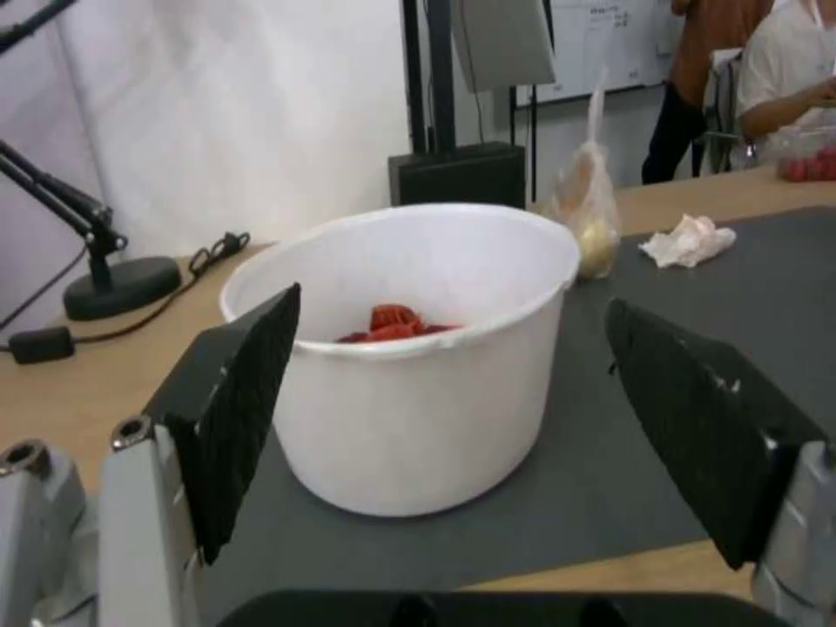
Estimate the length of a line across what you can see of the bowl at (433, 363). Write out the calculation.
Real size ≈ 22.1 cm
Edges: (372, 212), (485, 491)
Size in the image = √((485 − 372)² + (491 − 212)²) = 301 px
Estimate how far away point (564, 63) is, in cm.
282.1
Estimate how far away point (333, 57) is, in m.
0.719
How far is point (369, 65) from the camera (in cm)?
72.8
